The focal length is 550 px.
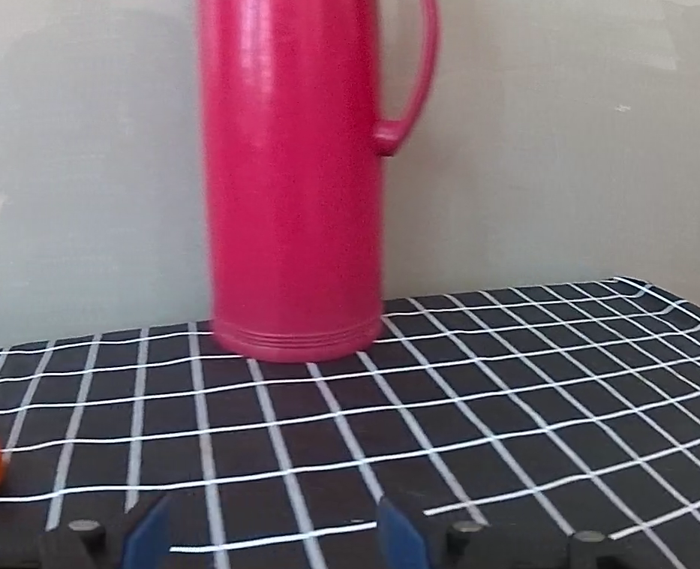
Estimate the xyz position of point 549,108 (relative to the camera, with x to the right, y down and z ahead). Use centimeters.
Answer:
(21.0, -18.7, 54.0)

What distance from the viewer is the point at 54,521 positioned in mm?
216

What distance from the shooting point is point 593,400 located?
0.346 m

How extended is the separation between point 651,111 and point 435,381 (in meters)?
0.473

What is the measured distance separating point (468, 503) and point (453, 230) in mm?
334

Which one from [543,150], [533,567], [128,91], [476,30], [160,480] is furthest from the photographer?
[543,150]

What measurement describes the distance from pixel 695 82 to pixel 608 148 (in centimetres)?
20.2

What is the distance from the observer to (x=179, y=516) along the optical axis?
0.231 m

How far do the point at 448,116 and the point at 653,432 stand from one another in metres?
0.331

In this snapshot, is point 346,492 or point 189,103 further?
point 189,103

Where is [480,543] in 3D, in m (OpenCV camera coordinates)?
(0.022, 0.041, 0.082)

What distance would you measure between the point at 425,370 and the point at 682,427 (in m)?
0.184

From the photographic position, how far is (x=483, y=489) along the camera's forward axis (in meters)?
0.259

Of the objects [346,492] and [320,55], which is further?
[320,55]

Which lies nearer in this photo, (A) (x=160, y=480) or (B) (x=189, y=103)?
(A) (x=160, y=480)

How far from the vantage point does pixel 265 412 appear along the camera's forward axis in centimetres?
32.3

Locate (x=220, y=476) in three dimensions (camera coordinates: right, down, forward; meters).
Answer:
(-0.064, 0.095, 0.262)

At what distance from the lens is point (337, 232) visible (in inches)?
14.92

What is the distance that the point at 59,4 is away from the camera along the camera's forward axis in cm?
37.4

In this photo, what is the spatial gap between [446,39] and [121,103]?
0.296 m

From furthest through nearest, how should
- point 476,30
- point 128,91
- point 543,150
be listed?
1. point 543,150
2. point 476,30
3. point 128,91

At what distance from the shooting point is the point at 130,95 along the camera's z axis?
416 mm

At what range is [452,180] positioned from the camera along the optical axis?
527 mm
